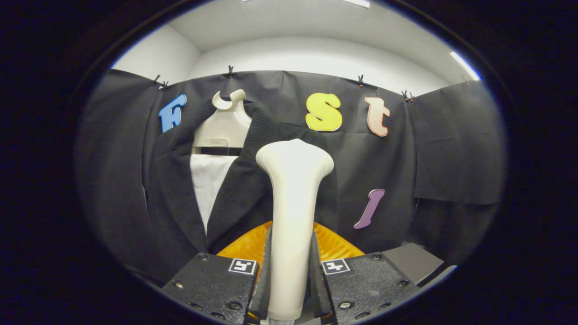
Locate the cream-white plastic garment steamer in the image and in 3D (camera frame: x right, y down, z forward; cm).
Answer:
[293, 203], at (0.0, 3.6, 11.5)

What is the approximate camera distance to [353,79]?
0.704m

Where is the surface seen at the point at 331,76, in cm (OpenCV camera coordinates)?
(22.7, -59.9, 69.4)

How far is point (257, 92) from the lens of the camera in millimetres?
643

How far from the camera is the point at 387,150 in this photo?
705mm

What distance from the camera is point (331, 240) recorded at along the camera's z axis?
96mm

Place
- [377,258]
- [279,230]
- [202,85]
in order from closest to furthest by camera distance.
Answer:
[377,258] → [279,230] → [202,85]

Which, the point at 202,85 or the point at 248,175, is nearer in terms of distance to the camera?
the point at 248,175

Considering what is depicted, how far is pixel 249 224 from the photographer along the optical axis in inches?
7.46

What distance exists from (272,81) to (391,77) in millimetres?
898

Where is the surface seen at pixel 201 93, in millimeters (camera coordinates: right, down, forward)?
(-538, -475, 621)

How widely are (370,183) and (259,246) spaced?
2.478 feet

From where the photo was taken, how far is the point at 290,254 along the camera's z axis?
0.090 m

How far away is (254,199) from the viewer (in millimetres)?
190

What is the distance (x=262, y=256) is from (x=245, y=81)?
85.1cm

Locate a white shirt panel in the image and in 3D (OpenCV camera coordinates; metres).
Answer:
[207,180], at (-0.138, 0.030, 0.206)

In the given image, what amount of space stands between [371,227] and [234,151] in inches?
35.52

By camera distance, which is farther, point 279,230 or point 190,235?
point 190,235

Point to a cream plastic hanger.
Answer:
(223, 124)

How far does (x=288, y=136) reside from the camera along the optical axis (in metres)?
0.225
